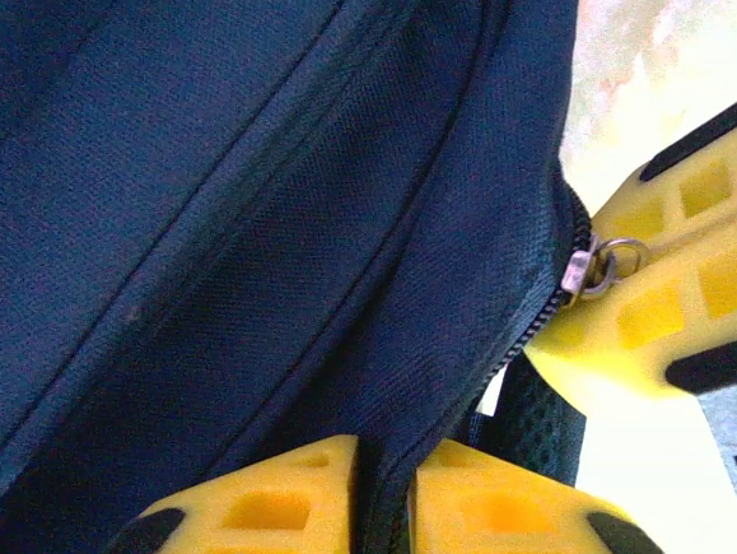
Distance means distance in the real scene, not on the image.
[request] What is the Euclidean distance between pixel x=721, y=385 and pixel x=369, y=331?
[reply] ~5.8 cm
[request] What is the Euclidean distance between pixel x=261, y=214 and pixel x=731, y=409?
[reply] ~7.9 cm
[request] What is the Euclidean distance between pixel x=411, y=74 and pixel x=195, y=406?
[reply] ~7.8 cm
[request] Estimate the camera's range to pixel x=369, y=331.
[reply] ~9.8 cm
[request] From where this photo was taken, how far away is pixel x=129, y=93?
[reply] ~8.4 cm
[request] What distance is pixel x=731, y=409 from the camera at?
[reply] ~6.2 cm
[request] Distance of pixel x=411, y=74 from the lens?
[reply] ~10.0 cm
